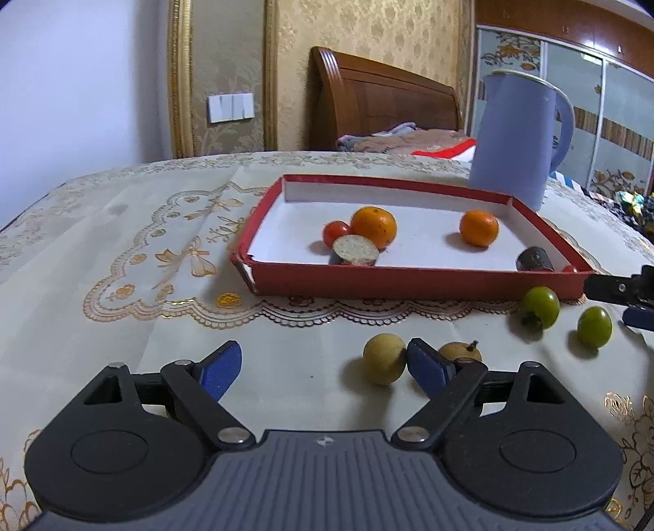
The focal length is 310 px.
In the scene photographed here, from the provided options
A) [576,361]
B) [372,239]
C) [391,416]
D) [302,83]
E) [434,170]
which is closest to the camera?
[391,416]

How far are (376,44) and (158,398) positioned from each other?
6.033 feet

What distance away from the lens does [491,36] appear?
2.360 m

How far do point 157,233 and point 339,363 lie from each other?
25.2 cm

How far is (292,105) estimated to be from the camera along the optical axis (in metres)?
1.115

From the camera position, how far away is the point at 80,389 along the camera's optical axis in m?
0.134

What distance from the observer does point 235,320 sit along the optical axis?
20.1 cm

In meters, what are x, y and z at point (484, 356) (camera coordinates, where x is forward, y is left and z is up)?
(0.178, -0.108, -0.057)

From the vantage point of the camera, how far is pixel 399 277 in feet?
0.679

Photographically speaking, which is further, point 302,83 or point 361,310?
point 302,83

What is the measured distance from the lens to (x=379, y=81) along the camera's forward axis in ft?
4.458

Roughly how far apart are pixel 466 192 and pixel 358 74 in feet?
3.908

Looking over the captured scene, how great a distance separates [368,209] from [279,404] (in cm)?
19.1

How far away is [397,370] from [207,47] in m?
1.009

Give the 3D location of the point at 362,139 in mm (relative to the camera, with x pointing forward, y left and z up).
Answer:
(1200, -163, 555)

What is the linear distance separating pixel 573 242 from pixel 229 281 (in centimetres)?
45.9

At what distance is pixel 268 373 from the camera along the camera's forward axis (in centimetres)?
16.7

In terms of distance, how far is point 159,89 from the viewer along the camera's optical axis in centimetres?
71.5

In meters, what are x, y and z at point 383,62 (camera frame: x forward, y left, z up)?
(1.445, -0.347, 1.205)

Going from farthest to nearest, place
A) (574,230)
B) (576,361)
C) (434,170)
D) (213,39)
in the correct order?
(213,39), (434,170), (574,230), (576,361)

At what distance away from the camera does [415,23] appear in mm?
1512

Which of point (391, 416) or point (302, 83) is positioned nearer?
point (391, 416)

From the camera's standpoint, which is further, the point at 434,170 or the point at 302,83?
the point at 302,83
